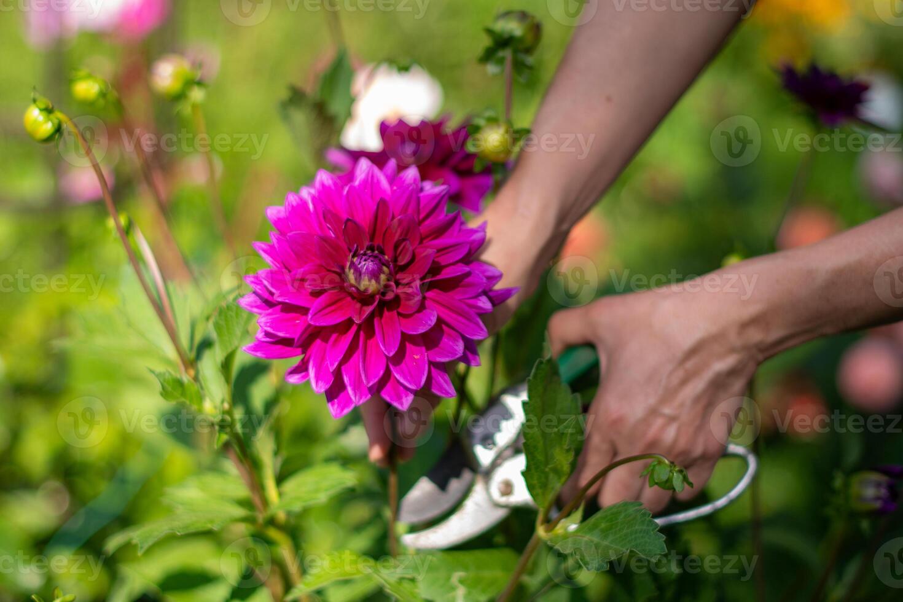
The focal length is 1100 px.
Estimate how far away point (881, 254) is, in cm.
54.8
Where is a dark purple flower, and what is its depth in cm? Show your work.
Location: (427, 159)
Edge pixels: (330, 150), (490, 175)
Apparent span = sqrt((490 - 330)**2 + (175 - 150)**2) = 162 px
Physical span ~ 9.2 cm
Distance from the camera = focal length * physical span / apparent span = 1100 * 9.2 / 162 = 62.5 cm
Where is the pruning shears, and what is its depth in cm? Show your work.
Location: (501, 473)
Edge pixels: (401, 500), (753, 454)
Apparent span = sqrt((753 - 401)**2 + (500 - 454)**2) = 355 px
Physical span ~ 19.9 cm
Distance from the camera = focal length * physical span / apparent span = 1100 * 19.9 / 355 = 61.7 cm
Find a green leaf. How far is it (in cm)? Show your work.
Location: (550, 432)
Edge pixels: (547, 507), (550, 359)
Apparent span = sqrt((550 - 547)**2 + (507 - 359)**2) = 148 px
Physical span ~ 7.1 cm
Distance from the camera = focal length * physical span / apparent span = 1100 * 7.1 / 148 = 52.8 cm
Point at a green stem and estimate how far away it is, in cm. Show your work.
Location: (128, 246)
Edge pixels: (58, 111), (191, 376)
Apparent span = sqrt((191 - 58)**2 + (376 - 111)**2) = 297 px
Physical span ~ 15.5 cm
Distance from the camera = focal length * physical span / apparent span = 1100 * 15.5 / 297 = 57.4 cm
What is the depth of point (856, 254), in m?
0.552
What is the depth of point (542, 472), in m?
0.533
